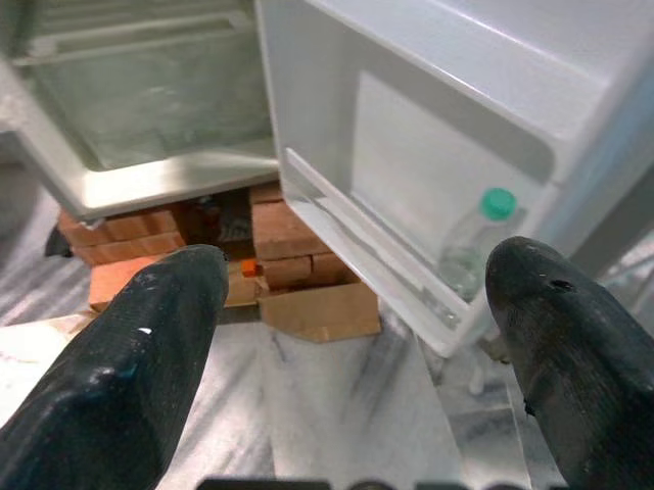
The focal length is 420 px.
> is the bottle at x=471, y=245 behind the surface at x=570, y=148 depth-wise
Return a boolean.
True
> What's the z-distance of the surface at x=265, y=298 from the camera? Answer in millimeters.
It's 788 mm away.
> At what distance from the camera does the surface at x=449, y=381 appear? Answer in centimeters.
Looks like 77.3 cm.
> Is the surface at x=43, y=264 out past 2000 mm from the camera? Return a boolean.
False
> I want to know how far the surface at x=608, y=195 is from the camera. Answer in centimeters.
That's 30.3 cm.
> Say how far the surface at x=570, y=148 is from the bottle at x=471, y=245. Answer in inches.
Approximately 7.6 in.
